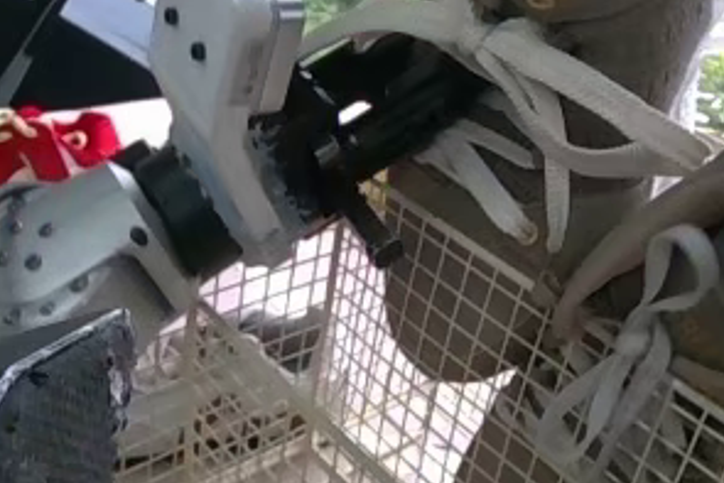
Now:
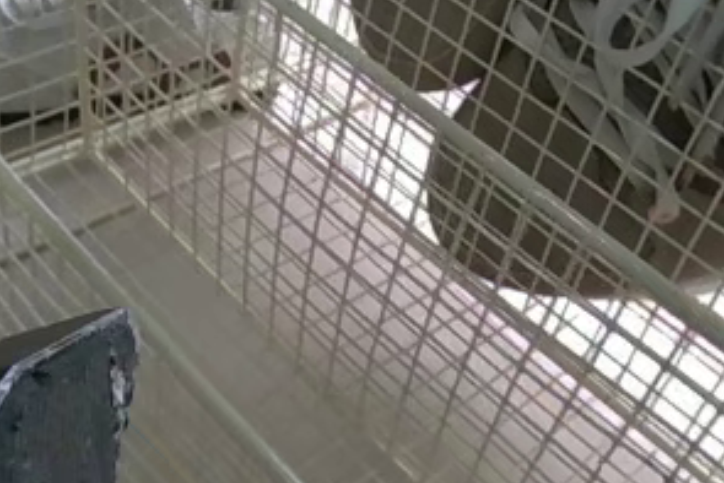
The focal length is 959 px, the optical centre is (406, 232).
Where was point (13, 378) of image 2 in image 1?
on the gripper
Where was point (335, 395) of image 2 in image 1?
out of view
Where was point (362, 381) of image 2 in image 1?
out of view
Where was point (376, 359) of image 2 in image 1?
out of view
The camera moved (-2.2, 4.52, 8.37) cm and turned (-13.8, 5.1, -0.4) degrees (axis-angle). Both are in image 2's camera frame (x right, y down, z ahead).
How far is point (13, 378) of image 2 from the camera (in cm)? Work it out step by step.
Same point in image 1: it moves with the camera, so can't triangulate
Depth by eye ≈ 7.7 cm
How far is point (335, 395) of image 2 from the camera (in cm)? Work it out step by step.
Same point in image 1: out of view, so can't triangulate
Depth by eye ≈ 32.2 cm
